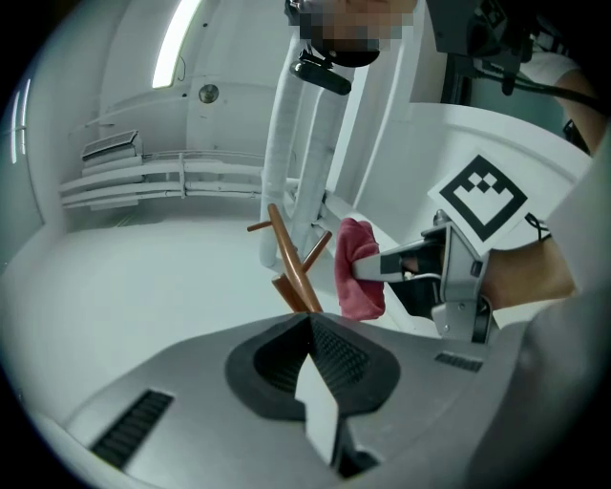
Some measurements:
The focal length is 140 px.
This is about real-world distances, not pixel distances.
Query: The spot at pixel <191, 308> to the spot at pixel <275, 339>, how far?
Result: 773 mm
Query: The spot at pixel <250, 285> to the spot at pixel <267, 296>, how far?
Result: 120 mm
Query: The spot at pixel <232, 125> to the spot at pixel <177, 289>, how far?
Result: 1532 mm
Query: Which is farther from the spot the photo was taken from, the spot at pixel <275, 339> or the spot at pixel <267, 296>?
Result: the spot at pixel <267, 296>
Query: Need depth of the spot at pixel <191, 308> from the camera.
Result: 555 mm
Query: What distance separates the spot at pixel <250, 285> from the camera?
Result: 751 mm
Query: From where this photo was taken, how far away is the spot at pixel <232, 125>?
Result: 1114 mm
